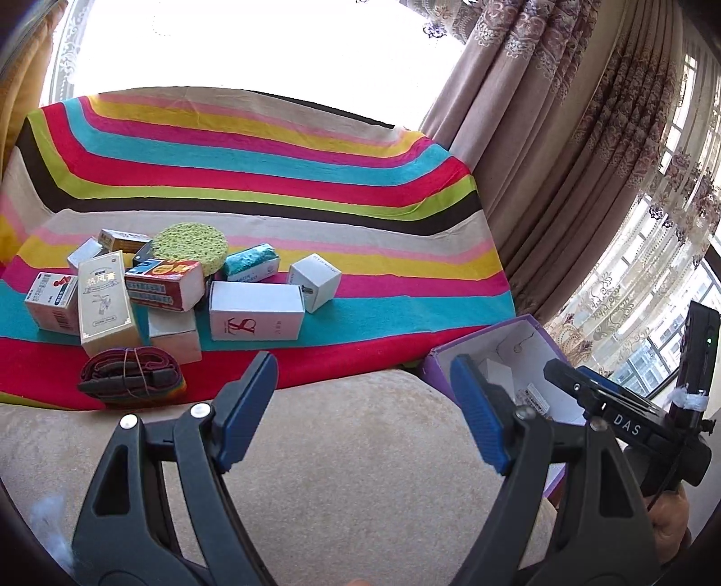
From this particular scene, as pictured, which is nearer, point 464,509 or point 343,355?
point 464,509

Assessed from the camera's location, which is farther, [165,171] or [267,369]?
[165,171]

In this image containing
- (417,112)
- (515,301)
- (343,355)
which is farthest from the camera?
(515,301)

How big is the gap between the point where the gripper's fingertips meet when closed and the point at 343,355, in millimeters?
136

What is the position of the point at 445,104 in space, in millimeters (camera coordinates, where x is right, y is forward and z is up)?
(201, 561, 437)

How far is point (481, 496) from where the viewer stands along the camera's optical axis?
0.120 meters

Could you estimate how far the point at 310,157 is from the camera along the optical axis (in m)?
0.566

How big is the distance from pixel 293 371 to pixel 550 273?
1.000 metres

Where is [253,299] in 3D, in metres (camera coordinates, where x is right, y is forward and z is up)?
(-0.094, 0.222, -0.015)

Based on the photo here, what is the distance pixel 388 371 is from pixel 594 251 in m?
0.939

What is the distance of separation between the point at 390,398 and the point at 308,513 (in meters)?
0.114

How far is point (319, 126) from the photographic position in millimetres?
595

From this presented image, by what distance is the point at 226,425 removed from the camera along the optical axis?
0.067m

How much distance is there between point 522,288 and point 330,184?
85.8cm

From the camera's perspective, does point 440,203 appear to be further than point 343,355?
Yes

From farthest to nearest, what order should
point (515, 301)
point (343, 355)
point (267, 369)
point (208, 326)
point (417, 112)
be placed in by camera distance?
point (515, 301)
point (417, 112)
point (343, 355)
point (208, 326)
point (267, 369)

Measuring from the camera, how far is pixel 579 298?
2.972 feet

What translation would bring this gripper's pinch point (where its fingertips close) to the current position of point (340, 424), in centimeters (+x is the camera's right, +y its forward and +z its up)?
(-1.4, 2.4, -5.3)

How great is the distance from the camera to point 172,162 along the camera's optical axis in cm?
39.4

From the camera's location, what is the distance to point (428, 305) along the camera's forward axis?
1.240 feet

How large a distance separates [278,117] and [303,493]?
667 millimetres

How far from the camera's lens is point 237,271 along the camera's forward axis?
25.9 centimetres

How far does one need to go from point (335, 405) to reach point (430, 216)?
0.483m

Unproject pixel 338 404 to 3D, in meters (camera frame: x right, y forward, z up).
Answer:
(-0.017, 0.175, -0.083)

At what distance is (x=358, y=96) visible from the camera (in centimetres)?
61.0

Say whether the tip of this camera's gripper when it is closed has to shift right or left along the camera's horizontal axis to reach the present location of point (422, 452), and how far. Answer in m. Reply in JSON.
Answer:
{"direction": "right", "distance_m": 0.036}

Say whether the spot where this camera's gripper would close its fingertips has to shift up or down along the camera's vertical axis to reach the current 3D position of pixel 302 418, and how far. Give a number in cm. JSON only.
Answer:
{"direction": "down", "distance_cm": 4.9}
